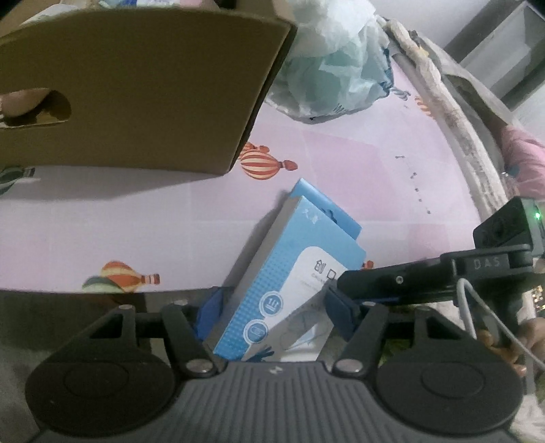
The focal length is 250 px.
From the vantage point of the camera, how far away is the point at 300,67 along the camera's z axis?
211 millimetres

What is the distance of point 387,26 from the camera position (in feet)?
1.600

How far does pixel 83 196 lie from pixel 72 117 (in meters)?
0.061

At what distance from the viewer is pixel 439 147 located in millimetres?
352

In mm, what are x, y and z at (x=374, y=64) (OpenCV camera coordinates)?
(105, -179, 214)

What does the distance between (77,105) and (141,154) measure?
6.1 centimetres

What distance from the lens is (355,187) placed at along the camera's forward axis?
0.237 m

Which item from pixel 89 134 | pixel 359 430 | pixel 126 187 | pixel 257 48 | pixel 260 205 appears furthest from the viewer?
pixel 260 205

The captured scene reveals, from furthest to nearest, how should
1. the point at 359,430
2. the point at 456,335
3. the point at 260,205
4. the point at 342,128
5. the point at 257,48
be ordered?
1. the point at 342,128
2. the point at 260,205
3. the point at 257,48
4. the point at 456,335
5. the point at 359,430

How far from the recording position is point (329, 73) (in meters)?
0.206

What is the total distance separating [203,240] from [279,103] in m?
0.164

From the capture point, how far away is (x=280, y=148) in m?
0.221

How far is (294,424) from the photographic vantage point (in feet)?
0.139

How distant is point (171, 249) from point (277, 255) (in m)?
0.069

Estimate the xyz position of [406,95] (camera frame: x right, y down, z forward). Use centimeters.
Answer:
(24.4, -25.5, 38.0)

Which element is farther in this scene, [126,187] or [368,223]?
[368,223]

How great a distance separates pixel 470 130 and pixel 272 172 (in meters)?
0.478

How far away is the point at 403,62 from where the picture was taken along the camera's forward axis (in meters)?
0.464

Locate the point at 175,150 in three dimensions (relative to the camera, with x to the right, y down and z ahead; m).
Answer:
(-0.065, -0.055, 0.154)

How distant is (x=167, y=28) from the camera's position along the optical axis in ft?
0.231

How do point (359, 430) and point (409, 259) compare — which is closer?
point (359, 430)

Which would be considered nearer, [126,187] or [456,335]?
[456,335]

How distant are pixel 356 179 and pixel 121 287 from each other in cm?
22.4
